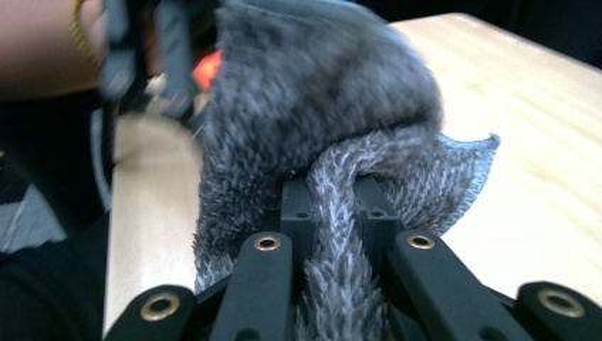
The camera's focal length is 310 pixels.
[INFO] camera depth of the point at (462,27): 52.3 cm.
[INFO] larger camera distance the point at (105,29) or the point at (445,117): The point at (445,117).
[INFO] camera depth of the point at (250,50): 8.4 cm.
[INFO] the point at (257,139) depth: 8.5 cm.
